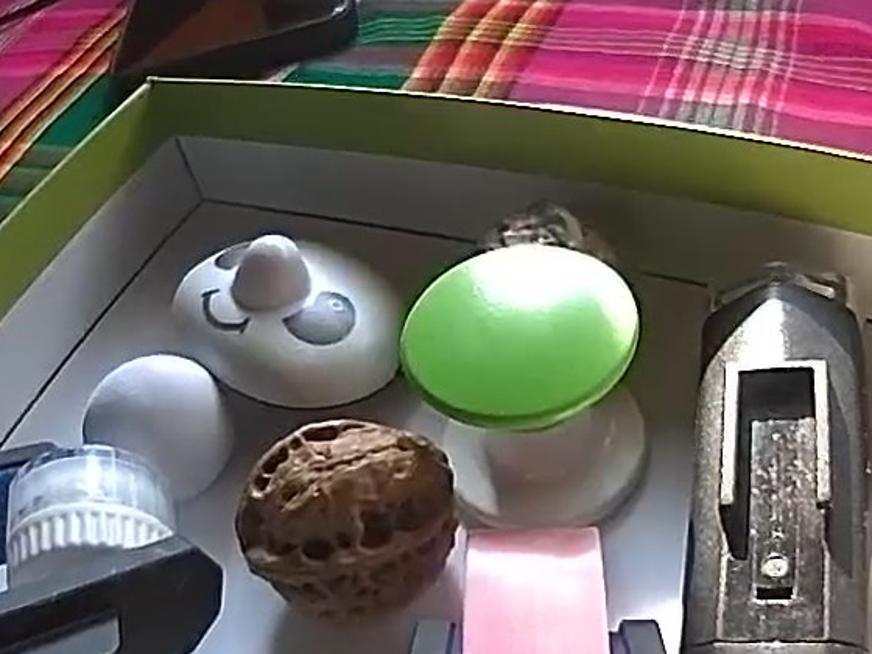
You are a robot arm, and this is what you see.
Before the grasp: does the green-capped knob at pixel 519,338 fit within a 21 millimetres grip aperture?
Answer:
No
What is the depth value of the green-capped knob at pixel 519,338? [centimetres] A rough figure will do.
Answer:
13 centimetres
